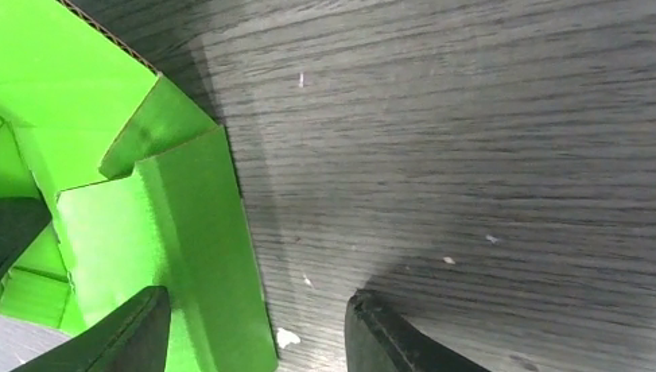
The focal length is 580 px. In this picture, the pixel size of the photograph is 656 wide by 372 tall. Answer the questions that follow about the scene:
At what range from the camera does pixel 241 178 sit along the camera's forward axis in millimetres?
158

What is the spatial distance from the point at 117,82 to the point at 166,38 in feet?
0.06

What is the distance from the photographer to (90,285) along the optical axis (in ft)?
0.49

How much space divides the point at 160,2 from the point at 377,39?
0.210 feet

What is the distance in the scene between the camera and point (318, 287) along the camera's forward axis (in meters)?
0.16

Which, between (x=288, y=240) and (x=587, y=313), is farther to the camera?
(x=288, y=240)

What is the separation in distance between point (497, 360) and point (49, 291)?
19.6 centimetres

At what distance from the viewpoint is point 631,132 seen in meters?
0.10

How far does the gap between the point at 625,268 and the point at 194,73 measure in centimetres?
10.8

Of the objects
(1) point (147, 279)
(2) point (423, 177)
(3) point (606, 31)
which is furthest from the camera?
(1) point (147, 279)

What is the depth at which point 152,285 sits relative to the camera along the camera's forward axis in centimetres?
14.4

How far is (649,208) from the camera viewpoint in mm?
101

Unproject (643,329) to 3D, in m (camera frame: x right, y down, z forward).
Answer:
(0.056, 0.026, 0.109)

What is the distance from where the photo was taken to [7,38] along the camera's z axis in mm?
145

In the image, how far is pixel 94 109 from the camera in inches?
6.99

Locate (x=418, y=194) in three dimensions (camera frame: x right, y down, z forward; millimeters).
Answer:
(19, 2, 127)

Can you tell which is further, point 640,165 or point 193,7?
point 193,7

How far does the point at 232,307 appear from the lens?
0.16 metres

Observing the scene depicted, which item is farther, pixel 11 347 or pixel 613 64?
pixel 11 347

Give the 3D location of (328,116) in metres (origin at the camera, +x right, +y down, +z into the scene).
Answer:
(0.000, -0.015, 0.132)

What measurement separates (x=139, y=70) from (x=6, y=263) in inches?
5.03

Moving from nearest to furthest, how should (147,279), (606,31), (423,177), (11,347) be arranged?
(606,31) → (423,177) → (147,279) → (11,347)
